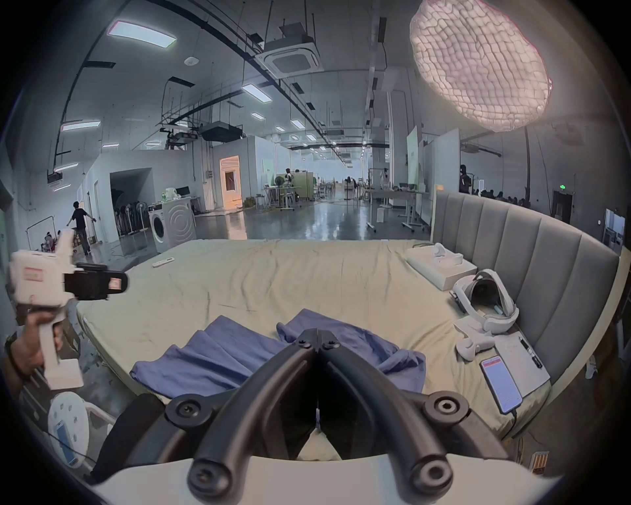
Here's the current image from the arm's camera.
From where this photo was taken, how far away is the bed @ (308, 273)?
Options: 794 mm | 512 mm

794 mm

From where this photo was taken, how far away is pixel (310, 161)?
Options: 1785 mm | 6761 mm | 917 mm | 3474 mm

6761 mm

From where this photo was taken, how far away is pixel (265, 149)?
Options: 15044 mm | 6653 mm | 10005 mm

6653 mm

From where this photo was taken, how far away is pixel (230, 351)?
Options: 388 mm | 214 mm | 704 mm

388 mm

